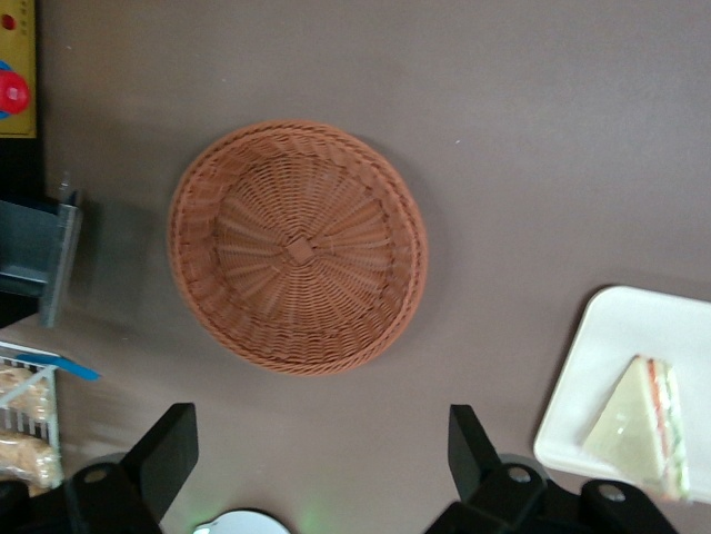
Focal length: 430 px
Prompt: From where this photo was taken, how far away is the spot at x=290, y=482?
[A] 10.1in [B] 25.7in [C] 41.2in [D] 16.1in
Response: B

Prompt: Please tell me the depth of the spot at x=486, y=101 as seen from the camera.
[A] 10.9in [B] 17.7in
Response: B

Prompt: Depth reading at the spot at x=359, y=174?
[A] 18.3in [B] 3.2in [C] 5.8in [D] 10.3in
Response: A

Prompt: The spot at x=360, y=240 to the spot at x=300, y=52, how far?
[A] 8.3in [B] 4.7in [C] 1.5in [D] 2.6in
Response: A

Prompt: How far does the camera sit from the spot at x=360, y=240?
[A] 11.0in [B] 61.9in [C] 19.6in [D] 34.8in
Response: C

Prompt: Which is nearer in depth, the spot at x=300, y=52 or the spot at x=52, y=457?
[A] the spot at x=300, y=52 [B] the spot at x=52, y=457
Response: A

